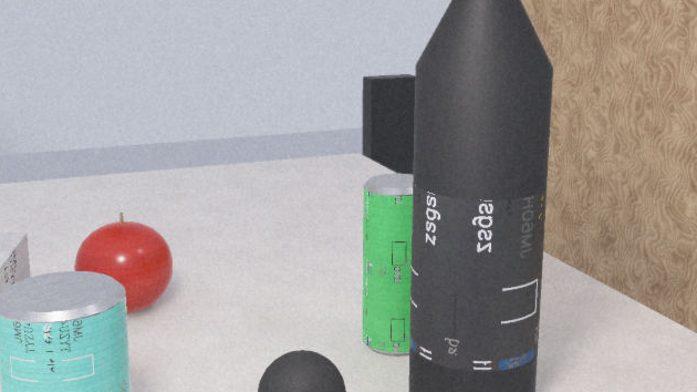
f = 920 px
Query: How far is the bottle at (479, 202) from me, looking through this camera, in inches? Round it.
Result: 22 inches.
Query: How far is the can at (387, 262) from me, looking through this camera, in inches? Round it.
Result: 27 inches.
Query: How far is pixel (133, 344) from me, looking through this camera, in inches? Round it.
Result: 29 inches.
Query: How far is pixel (320, 229) from me, looking through this camera, in inches? Round it.
Result: 40 inches.
Query: How far is pixel (625, 14) from me, looking through this camera, in inches? Round it.
Result: 43 inches.
Query: How far is pixel (510, 66) from me, looking through this camera, in inches? Round it.
Result: 22 inches.
Query: Length of the straight line joining the can at (387, 262) and the bottle at (479, 202), in inches? Round it.
Result: 5 inches.
